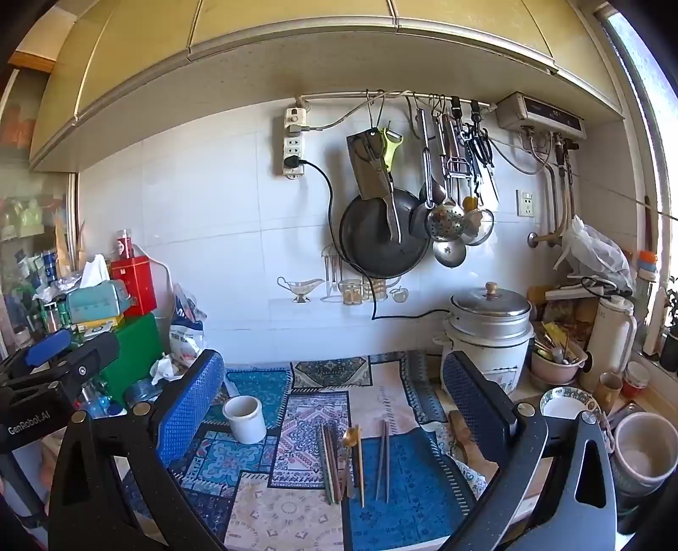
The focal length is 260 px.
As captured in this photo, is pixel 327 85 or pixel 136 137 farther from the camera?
pixel 136 137

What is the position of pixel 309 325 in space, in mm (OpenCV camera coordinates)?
(-66, 132, 753)

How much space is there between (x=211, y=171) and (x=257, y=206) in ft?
0.608

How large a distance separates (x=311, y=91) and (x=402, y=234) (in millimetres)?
456

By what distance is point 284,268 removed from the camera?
2.351 feet

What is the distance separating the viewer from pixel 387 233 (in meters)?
0.611

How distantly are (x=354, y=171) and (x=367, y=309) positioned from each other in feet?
1.240

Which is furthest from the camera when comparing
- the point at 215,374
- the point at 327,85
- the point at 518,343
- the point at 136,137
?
the point at 136,137

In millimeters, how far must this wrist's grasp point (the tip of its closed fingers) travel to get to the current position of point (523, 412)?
93

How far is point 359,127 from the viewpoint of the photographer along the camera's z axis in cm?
62.1

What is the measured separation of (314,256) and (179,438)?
650 millimetres

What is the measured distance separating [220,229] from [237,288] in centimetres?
17.7

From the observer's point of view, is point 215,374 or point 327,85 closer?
point 215,374

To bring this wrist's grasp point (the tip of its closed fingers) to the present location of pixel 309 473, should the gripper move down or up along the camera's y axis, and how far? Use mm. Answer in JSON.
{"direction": "down", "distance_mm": 352}

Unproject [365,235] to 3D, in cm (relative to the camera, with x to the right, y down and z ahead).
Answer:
(8.1, -10.5, 61.4)

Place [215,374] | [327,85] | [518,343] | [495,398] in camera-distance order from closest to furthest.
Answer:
[495,398]
[215,374]
[518,343]
[327,85]

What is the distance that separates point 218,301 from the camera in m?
0.743

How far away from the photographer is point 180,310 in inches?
24.84

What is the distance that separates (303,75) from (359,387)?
84.5 centimetres

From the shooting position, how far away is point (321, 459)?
0.460m

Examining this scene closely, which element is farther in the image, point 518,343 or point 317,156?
point 317,156

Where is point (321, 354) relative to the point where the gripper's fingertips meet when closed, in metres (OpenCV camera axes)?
(-0.033, 0.188, 0.643)

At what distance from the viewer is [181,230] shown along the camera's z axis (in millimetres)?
696

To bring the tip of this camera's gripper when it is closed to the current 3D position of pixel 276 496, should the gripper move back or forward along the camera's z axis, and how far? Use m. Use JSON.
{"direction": "forward", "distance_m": 0.229}

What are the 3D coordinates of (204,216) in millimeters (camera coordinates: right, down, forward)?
(-374, -186, 686)

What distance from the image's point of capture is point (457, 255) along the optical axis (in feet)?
2.030

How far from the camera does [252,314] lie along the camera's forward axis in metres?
0.750
